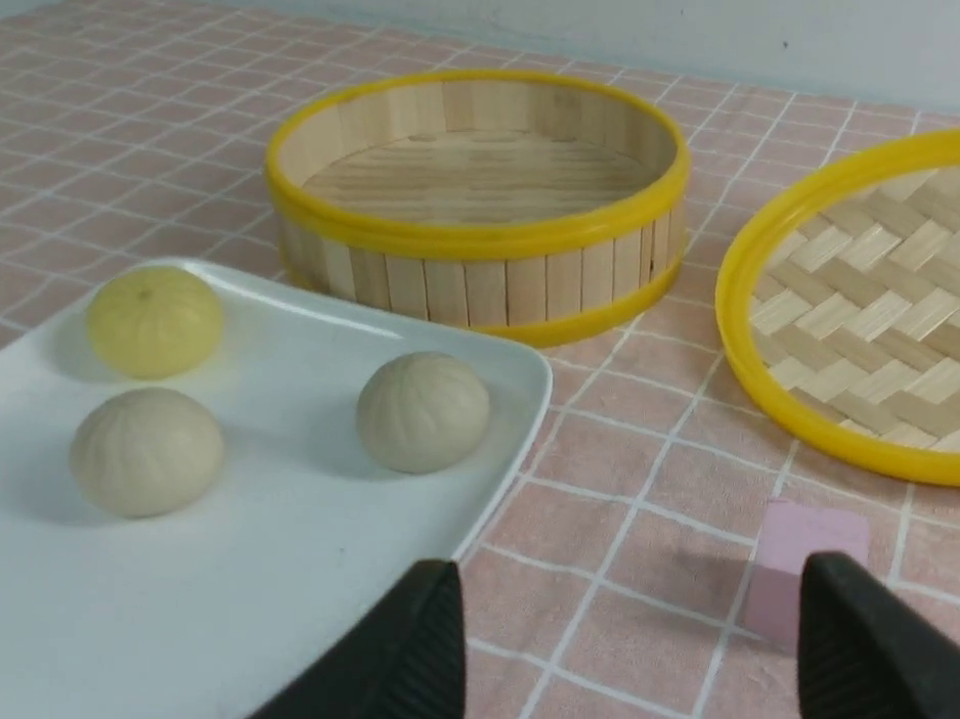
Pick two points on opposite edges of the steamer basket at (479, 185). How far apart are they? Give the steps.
Real size ≈ 22.3 cm
Edges: (271, 144), (685, 243)
Size in the image = √((685 - 271)² + (243 - 144)²) = 426 px
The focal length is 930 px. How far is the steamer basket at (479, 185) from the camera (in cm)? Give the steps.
Distance from the camera = focal length · real size / size in the image = 930 · 22.3 / 426 = 48.7 cm
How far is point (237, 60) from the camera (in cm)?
80.3
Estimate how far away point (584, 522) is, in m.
0.352
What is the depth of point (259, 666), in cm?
29.3
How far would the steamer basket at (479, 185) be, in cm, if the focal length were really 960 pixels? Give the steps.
Distance from the camera = focal length · real size / size in the image = 960 · 22.3 / 426 = 50.3 cm
